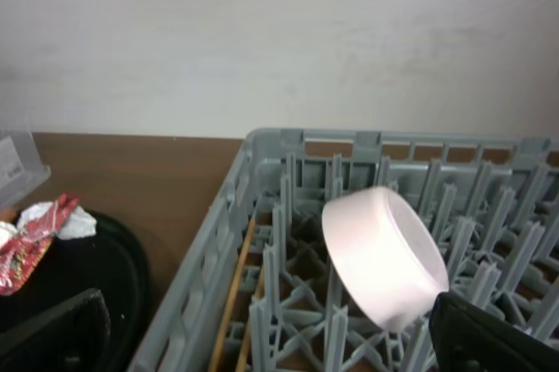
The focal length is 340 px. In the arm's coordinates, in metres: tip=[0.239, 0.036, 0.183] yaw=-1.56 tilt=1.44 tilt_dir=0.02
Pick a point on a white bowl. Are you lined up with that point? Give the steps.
White bowl: pixel (387, 261)
Going straight down, the gripper lands: below the image
Gap right in the image ≈ 0.081 m
Gap up in the image ≈ 0.108 m
Image right, in the arm's axes = (cos(yaw), sin(yaw)) = (cos(-1.56), sin(-1.56)) = (0.011, -1.000)
Image up, in the arm's axes = (-sin(yaw), cos(yaw)) = (1.000, 0.011)
Move = gap right × image right + gap up × image up = 0.081 × (0.011, -1.000) + 0.108 × (1.000, 0.011) = (0.109, -0.080) m
Goal = tip + move = (0.239, 0.036) + (0.109, -0.080) = (0.348, -0.044) m
Distance to move = √(0.109² + (-0.080)²) = 0.135 m
Lined up (within 0.02 m)? 0.135 ≥ 0.02, so no
